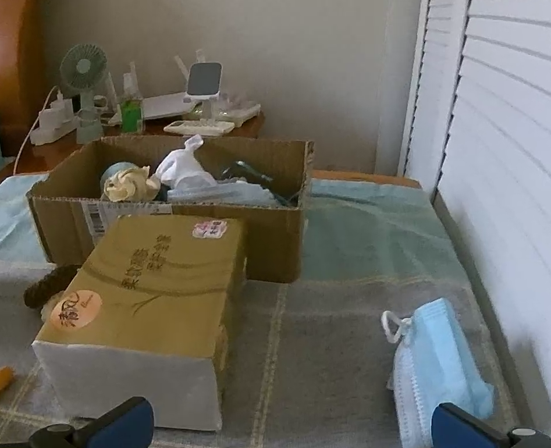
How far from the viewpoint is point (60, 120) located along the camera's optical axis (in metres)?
0.856

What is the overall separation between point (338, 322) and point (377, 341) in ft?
0.100

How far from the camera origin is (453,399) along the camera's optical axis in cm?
18.7

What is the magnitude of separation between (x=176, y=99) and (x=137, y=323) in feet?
2.739

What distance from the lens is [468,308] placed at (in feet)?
0.967

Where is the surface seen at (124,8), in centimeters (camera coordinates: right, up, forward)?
(-36.3, 53.7, 91.7)

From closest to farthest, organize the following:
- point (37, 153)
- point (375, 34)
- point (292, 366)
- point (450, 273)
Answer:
point (292, 366)
point (450, 273)
point (37, 153)
point (375, 34)

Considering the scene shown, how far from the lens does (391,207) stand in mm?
439

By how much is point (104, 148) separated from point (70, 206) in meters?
0.135

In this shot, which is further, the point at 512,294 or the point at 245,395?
the point at 512,294

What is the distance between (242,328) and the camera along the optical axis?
27.8 centimetres

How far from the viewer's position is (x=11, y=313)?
0.956 feet

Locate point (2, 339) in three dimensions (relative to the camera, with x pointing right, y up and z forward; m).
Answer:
(-0.204, -0.075, 0.266)

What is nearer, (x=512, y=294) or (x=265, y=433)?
(x=265, y=433)

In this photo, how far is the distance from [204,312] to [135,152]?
0.888 feet

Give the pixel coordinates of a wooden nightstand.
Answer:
(148,128)

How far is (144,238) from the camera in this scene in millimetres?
265

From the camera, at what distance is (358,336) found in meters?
0.267
